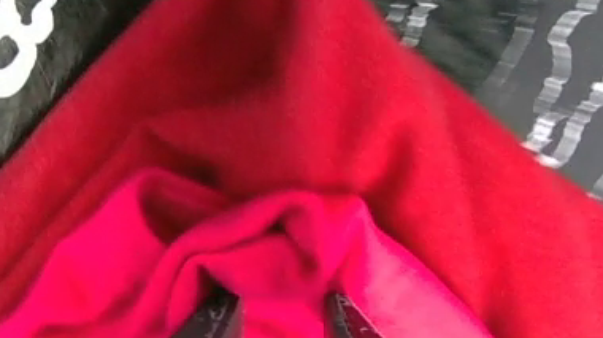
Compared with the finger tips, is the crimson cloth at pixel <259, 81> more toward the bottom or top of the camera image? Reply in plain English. The crimson cloth at pixel <259, 81> is closer to the top edge than the finger tips.
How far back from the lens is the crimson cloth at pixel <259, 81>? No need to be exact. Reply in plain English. Roughly 135 mm from the viewpoint.
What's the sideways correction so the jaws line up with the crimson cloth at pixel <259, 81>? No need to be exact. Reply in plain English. Something like 5 mm left.
